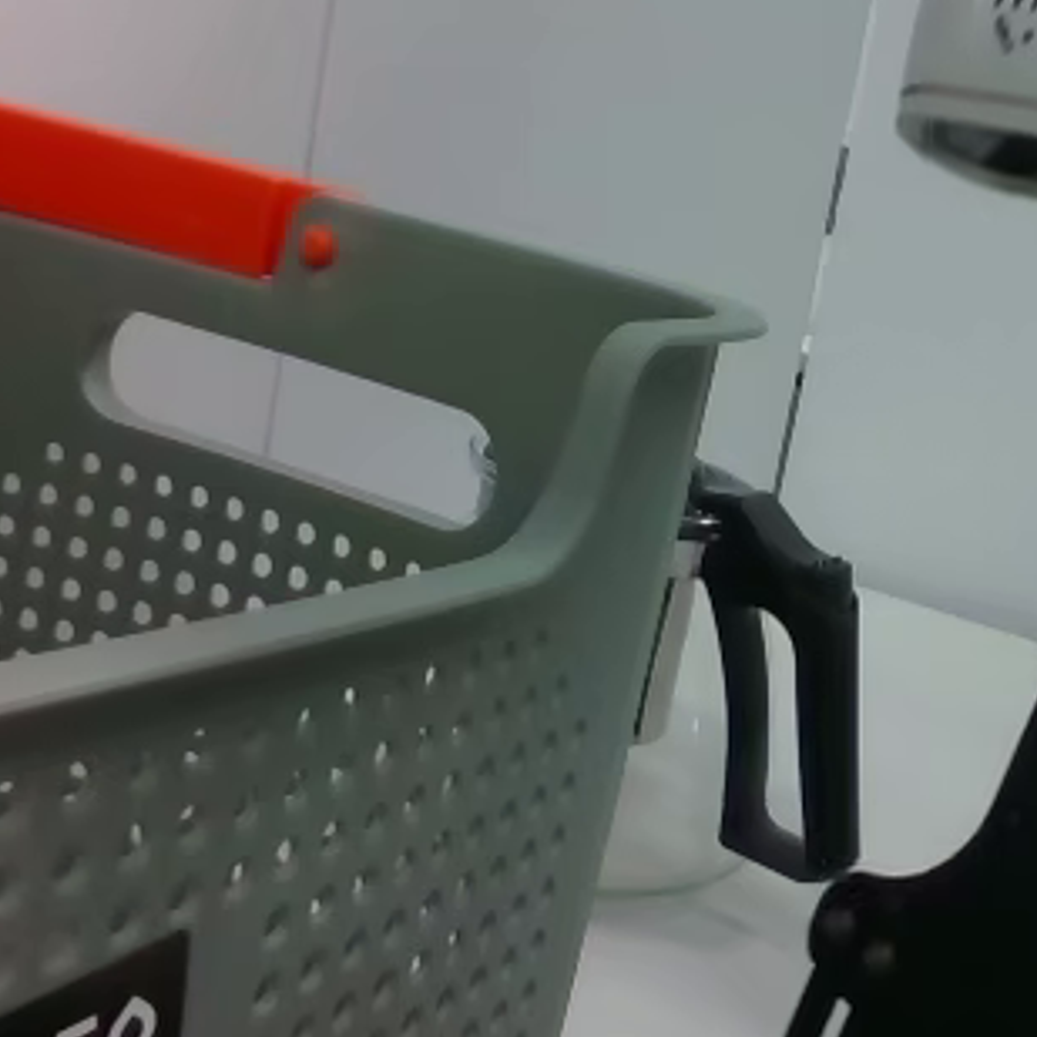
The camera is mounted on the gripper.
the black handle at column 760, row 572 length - 10.8 centimetres
